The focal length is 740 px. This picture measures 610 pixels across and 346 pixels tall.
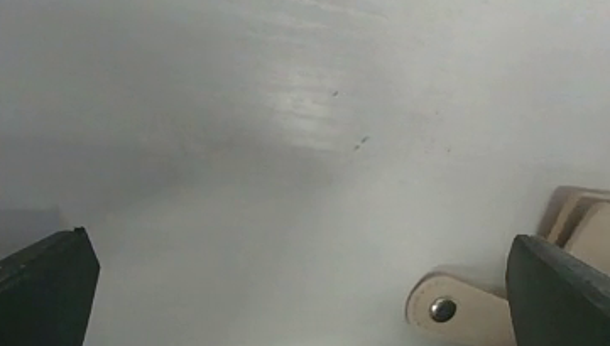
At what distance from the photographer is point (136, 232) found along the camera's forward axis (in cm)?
17.0

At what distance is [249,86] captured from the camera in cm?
17.1

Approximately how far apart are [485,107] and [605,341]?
5.40 inches

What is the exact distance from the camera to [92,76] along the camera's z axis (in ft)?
0.49

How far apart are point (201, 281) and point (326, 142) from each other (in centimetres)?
4.8

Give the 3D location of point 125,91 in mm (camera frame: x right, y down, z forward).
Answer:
(-37, -17, 154)

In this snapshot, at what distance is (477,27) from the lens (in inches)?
8.20

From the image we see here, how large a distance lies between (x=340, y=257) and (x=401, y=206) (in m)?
0.02

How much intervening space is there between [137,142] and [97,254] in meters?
0.03

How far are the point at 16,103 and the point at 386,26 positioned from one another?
9.3cm

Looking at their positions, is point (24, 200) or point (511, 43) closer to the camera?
point (24, 200)

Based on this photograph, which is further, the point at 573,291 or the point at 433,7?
the point at 433,7

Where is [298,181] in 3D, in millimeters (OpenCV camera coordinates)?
(-2, 2, 193)

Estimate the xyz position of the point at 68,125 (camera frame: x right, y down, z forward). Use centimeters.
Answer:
(-4.8, -1.0, 15.0)

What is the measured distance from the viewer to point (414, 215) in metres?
0.23

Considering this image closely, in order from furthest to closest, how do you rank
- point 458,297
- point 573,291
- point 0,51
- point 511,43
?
point 458,297, point 511,43, point 0,51, point 573,291

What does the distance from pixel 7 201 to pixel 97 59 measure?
0.111 ft

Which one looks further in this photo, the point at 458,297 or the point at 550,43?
the point at 458,297

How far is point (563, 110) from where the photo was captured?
0.25m

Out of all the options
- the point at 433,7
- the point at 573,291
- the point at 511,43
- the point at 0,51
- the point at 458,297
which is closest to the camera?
the point at 573,291

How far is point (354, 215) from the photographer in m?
0.21

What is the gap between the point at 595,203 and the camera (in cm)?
27.0

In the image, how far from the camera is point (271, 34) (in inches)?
6.66
